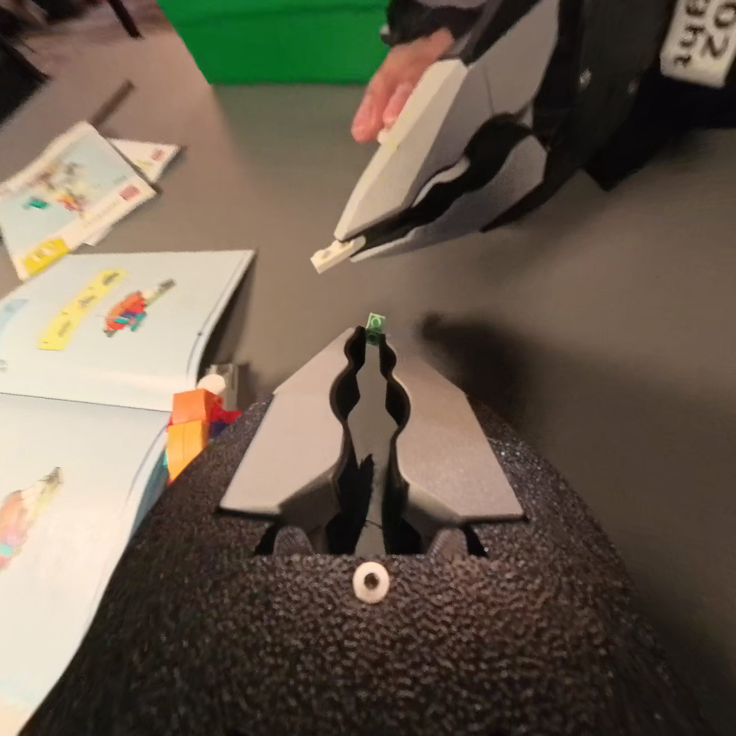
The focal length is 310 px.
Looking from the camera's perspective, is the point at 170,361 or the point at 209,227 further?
the point at 209,227

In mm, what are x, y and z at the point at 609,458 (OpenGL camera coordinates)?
(103, -39, -132)

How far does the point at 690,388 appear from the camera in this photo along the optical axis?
0.454 feet

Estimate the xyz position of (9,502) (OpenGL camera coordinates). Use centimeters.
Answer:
(-18.2, -6.8, -15.7)

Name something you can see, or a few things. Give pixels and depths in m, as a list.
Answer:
- open instruction booklet [119, 318]: 0.198 m
- green bin [278, 40]: 0.287 m
- white plate [334, 256]: 0.117 m
- grey table [557, 358]: 0.154 m

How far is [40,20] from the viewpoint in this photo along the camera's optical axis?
3.528 m

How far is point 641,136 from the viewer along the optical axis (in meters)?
0.179

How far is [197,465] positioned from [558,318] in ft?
0.573

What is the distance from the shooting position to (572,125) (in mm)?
131

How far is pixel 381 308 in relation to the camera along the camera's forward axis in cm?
18.5

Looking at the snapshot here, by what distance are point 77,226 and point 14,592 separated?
0.902ft

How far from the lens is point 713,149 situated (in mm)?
195

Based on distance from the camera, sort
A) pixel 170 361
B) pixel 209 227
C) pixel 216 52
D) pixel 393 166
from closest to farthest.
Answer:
pixel 393 166
pixel 170 361
pixel 209 227
pixel 216 52

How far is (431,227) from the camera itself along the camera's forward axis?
122 mm

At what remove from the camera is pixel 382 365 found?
0.404 ft

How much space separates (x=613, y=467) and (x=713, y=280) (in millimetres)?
117

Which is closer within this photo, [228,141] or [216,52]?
[228,141]

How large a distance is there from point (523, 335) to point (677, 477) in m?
0.084
